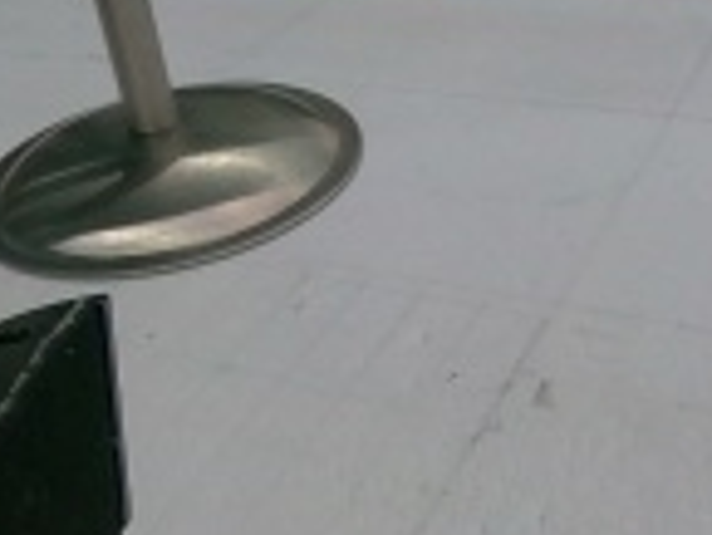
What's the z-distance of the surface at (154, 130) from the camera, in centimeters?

approximately 39.9 cm

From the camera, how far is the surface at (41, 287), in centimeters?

approximately 35.0 cm

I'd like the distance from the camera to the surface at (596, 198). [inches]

approximately 13.7 in

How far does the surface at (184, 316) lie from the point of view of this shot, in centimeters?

approximately 32.4 cm

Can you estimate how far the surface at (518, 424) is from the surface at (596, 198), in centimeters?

approximately 11.2 cm

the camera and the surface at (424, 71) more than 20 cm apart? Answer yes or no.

yes

